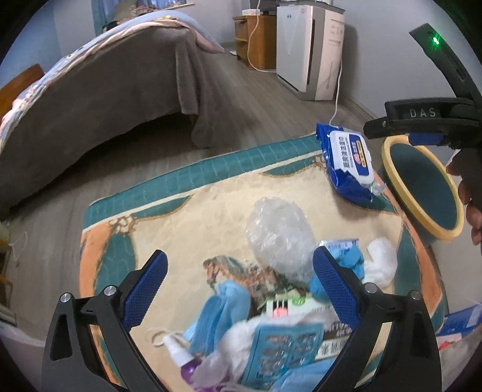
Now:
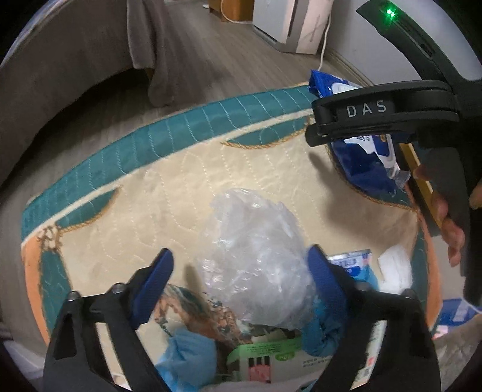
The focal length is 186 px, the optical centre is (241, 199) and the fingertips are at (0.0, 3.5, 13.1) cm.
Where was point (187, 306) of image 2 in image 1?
[233, 270]
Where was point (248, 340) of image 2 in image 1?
[273, 296]
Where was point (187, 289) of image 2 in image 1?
[234, 258]
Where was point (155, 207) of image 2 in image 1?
[217, 208]
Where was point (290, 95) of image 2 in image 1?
[303, 142]
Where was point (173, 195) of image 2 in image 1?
[229, 202]
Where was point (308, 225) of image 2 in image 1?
[315, 222]
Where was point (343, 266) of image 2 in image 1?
[338, 248]
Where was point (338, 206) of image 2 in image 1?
[334, 211]
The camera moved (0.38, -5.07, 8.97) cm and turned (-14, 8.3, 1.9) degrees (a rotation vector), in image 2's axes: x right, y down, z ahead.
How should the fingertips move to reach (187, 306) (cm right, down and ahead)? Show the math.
Same point in image 1: (233, 270)
Lens distortion: too large to triangulate
Depth by eye ≈ 12.0 cm
Right of the camera ≈ -4.1 cm
Down from the camera ≈ 8.2 cm
From the fingertips = (right, down, depth) − fingertips = (-4.1, 8.2, 12.0) − (0.0, 3.5, 13.1) = (-4.1, 4.7, -1.1) cm
Between the fingers? no
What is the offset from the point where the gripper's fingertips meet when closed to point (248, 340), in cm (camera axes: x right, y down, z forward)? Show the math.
Same point in image 1: (273, 296)
Lens distortion: too large to triangulate
Depth by eye ≈ 11.3 cm
Right of the camera ≈ 0.5 cm
Down from the camera ≈ 10.9 cm
From the fingertips = (right, down, depth) − fingertips = (0.5, 10.9, 11.3) − (0.0, 3.5, 13.1) = (0.5, 7.4, -1.8) cm
Between the fingers? no
